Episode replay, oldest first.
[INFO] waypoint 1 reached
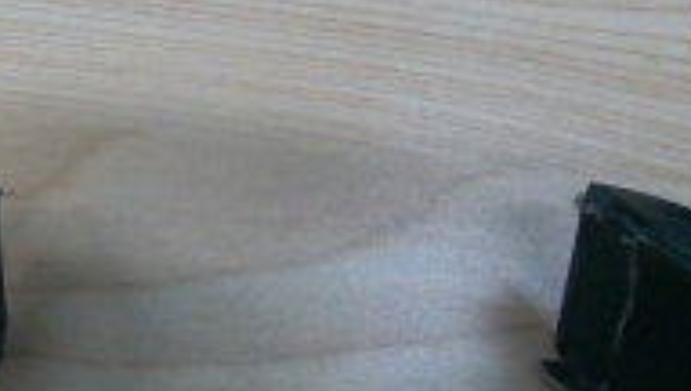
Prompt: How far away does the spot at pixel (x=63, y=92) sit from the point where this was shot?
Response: Seen from the camera, the spot at pixel (x=63, y=92) lies at a depth of 4.7 in.

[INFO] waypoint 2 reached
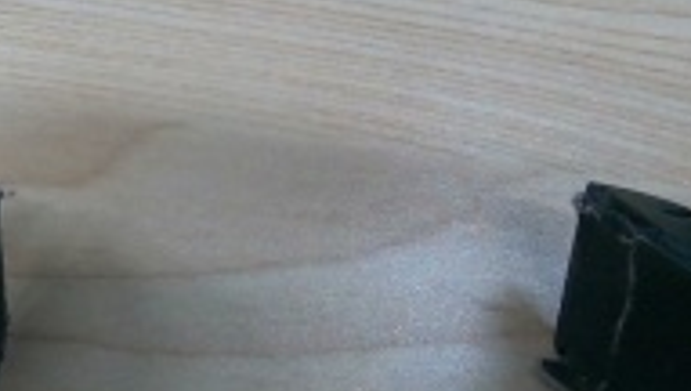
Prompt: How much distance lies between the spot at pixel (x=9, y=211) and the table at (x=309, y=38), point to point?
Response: distance from the spot at pixel (x=9, y=211) to the table at (x=309, y=38) is roughly 2.2 in

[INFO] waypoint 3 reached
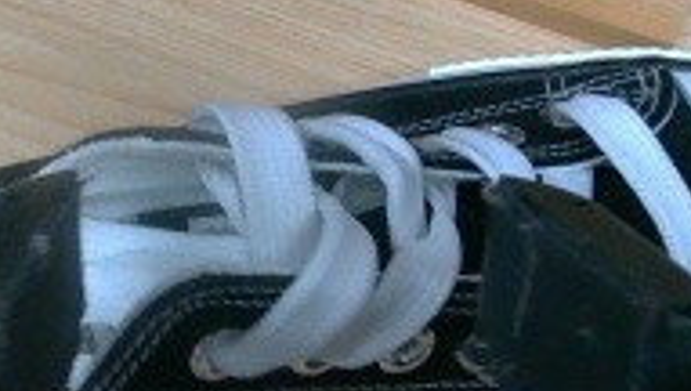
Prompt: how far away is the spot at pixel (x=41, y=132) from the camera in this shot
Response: Seen from the camera, the spot at pixel (x=41, y=132) lies at a depth of 8.0 in.

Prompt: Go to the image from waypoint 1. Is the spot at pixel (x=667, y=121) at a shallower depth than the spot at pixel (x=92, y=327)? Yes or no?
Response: no

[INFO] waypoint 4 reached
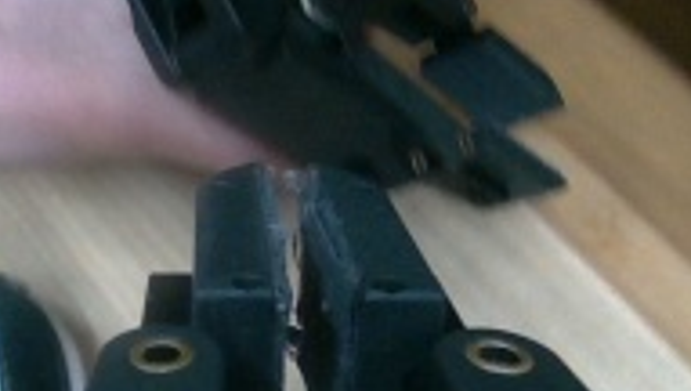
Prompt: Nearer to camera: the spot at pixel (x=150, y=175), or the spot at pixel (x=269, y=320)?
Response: Comparing the spot at pixel (x=150, y=175) and the spot at pixel (x=269, y=320), the smaller distance from the camera belongs to the spot at pixel (x=269, y=320).

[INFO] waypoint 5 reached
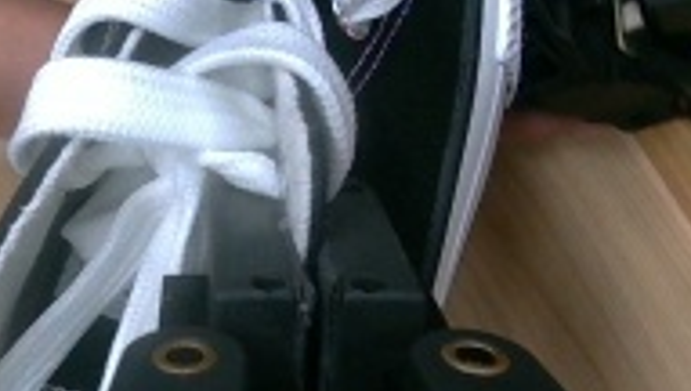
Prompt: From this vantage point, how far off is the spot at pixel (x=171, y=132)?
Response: In camera coordinates, the spot at pixel (x=171, y=132) has a depth of 4.0 in.

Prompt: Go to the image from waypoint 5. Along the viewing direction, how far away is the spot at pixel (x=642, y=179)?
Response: The camera is separated from the spot at pixel (x=642, y=179) by 13.2 in.

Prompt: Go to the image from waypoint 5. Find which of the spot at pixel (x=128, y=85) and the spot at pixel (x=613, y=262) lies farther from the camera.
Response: In terms of distance to the camera, between the spot at pixel (x=128, y=85) and the spot at pixel (x=613, y=262) the larger belongs to the spot at pixel (x=613, y=262).

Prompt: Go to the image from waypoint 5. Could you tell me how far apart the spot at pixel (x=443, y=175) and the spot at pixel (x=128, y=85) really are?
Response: The vector from the spot at pixel (x=443, y=175) to the spot at pixel (x=128, y=85) has a length of 2.2 in.

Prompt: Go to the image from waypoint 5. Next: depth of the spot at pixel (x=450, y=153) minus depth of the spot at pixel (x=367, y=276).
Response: The camera's distance to the spot at pixel (x=450, y=153) is greater than its distance to the spot at pixel (x=367, y=276) by 1.9 in.

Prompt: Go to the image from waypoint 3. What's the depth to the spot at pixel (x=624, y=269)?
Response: Looking through the camera, the spot at pixel (x=624, y=269) is about 3.2 in away.

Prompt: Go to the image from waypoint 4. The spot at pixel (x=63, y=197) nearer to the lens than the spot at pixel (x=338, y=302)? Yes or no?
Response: no

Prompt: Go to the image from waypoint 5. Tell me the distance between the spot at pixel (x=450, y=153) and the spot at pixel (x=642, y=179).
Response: The segment joining the spot at pixel (x=450, y=153) and the spot at pixel (x=642, y=179) has a length of 8.9 in.

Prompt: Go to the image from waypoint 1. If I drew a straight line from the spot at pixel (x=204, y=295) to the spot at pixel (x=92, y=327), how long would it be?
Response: A string stretched from the spot at pixel (x=204, y=295) to the spot at pixel (x=92, y=327) would measure 0.6 in.

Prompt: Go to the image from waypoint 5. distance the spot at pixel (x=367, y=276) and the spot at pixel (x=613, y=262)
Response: The estimated distance from the spot at pixel (x=613, y=262) to the spot at pixel (x=367, y=276) is 10.2 in.

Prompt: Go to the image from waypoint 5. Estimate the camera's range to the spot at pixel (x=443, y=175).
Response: The spot at pixel (x=443, y=175) has a depth from the camera of 5.2 in.

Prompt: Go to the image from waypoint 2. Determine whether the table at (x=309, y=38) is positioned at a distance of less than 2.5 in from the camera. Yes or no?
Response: no

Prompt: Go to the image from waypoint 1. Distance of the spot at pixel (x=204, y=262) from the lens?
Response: The spot at pixel (x=204, y=262) sits 4.3 in from the camera.

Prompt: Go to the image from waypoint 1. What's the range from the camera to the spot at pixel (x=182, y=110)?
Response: From the lens, the spot at pixel (x=182, y=110) is about 4.7 in away.

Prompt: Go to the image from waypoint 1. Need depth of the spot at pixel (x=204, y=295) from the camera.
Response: The spot at pixel (x=204, y=295) lies at roughly 4.2 in from the camera.

